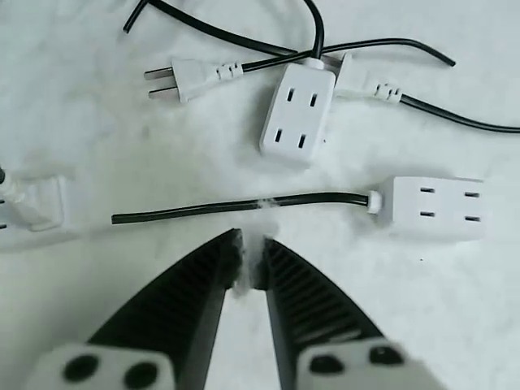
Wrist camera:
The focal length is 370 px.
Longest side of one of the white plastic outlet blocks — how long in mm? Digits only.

49

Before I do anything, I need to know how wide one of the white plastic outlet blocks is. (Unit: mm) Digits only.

28

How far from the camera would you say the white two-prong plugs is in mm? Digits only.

200

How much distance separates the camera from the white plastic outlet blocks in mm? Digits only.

182

